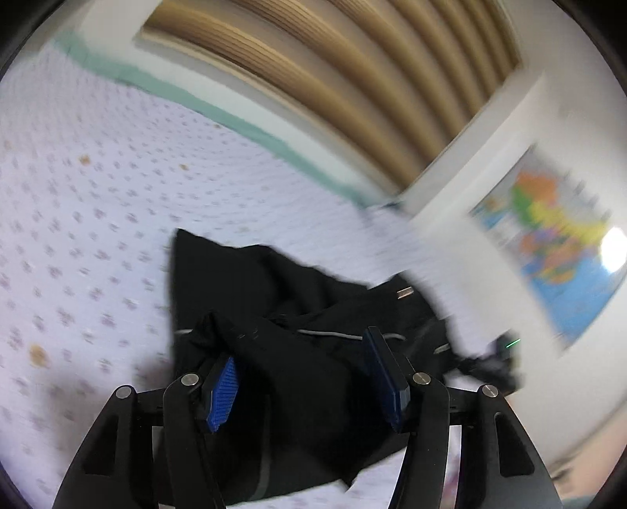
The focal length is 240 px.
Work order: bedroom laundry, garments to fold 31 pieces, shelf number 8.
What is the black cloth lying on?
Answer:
It is lying on a pale sheet with a small scattered pattern.
Could you check which is nearer to the camera, point (124, 229) or point (510, 328)?
Answer:
point (124, 229)
Looking at this photo, what's the depth of point (117, 150)? No need to be exact.
Answer:
~30 centimeters
which is deeper point (290, 197) or point (492, 204)
Answer:
point (492, 204)
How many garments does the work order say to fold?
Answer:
The work order says to fold 31 pieces.
Is it the ribbed tan headboard near (333, 71) or point (174, 183) that's farther from the camera?
Answer:
the ribbed tan headboard near (333, 71)
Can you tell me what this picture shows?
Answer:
A two-fingered gripper is reaching toward a crumpled black garment on a bed with a pale patterned sheet, with a colourful map on the wall behind.
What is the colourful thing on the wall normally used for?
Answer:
Looking up places
